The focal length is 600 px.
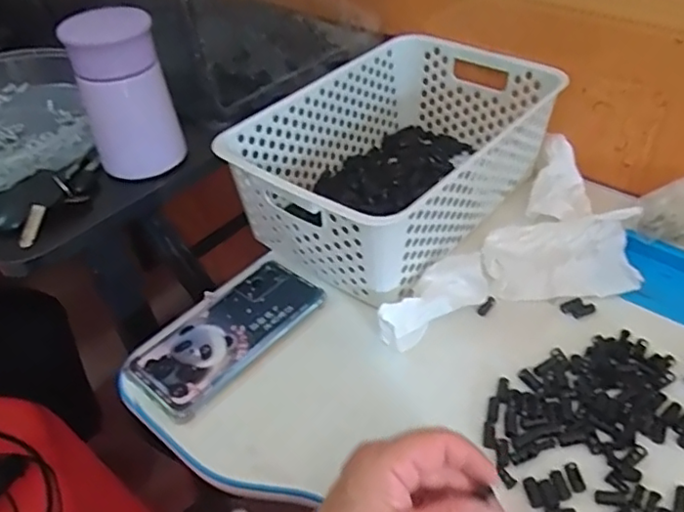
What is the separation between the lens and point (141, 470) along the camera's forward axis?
3.173 feet

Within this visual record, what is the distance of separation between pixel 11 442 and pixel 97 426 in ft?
0.969

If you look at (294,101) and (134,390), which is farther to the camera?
(294,101)

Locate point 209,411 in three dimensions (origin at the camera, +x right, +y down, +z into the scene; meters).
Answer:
(-0.101, 0.119, 0.458)

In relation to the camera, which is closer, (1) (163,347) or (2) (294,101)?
(1) (163,347)

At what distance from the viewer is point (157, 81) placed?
500 mm

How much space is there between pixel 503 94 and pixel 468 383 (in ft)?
1.183

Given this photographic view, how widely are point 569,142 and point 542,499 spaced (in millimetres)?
406

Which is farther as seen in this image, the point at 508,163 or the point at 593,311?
the point at 508,163

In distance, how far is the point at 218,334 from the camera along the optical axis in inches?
19.76

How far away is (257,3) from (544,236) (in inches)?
22.92

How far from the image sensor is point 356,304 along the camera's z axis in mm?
532

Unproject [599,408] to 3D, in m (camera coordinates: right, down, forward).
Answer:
(0.188, 0.112, 0.436)

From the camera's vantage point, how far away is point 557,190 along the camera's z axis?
60.2 cm

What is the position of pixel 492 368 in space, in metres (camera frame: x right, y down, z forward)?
(0.118, 0.088, 0.468)

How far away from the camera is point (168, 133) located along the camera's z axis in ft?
1.773

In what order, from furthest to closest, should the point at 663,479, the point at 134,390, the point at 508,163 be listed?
the point at 508,163, the point at 134,390, the point at 663,479

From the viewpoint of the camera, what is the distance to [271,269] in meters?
0.557

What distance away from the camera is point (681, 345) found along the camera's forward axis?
0.475 m

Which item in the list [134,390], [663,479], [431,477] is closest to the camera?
[431,477]

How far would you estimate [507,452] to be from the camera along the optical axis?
1.363ft

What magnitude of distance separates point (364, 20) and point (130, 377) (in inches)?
20.78

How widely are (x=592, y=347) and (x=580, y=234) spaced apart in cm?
13.8
